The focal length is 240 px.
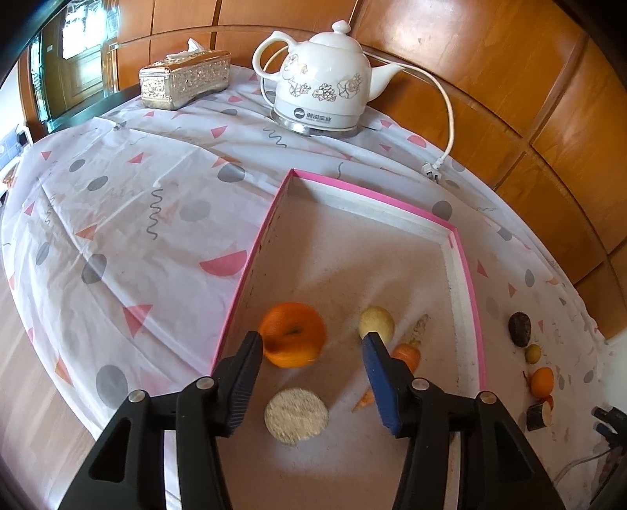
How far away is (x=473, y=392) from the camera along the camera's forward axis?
13.9 cm

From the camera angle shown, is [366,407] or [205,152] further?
[205,152]

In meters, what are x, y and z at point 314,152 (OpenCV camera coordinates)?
(0.004, -0.153, 0.276)

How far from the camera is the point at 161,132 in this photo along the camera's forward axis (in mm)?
262

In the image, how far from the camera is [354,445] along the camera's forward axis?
0.125 m

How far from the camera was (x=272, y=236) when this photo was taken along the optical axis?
196mm

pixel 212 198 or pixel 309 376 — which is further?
pixel 212 198

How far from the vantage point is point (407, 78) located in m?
0.304

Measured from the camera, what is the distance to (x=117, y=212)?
6.99 inches

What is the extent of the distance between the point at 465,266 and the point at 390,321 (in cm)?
11.3

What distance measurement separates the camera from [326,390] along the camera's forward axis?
0.142 metres

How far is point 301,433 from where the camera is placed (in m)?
0.106

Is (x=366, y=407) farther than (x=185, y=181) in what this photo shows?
No

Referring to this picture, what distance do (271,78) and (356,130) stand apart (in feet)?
0.551

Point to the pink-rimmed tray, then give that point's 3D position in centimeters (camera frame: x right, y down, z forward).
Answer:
(466, 274), at (14.7, 0.1, 19.4)

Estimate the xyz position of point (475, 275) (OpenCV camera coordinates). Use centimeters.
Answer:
(19.7, 0.2, 24.2)

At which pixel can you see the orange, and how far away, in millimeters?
(292, 334), 124 millimeters

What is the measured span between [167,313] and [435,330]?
0.212 meters
